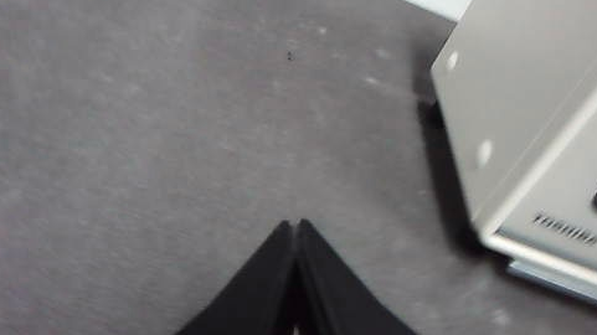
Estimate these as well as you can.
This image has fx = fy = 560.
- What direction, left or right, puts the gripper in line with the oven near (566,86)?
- The oven near (566,86) lies to the gripper's right.
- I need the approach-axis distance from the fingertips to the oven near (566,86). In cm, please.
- Projected onto the approach axis, the distance from the fingertips to the oven near (566,86) comes to 17.0 cm.
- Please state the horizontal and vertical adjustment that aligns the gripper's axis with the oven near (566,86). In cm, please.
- The sideways and vertical offset from the gripper's axis to the oven near (566,86) is 13.8 cm to the right and 2.4 cm down.
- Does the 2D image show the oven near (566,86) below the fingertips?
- No.
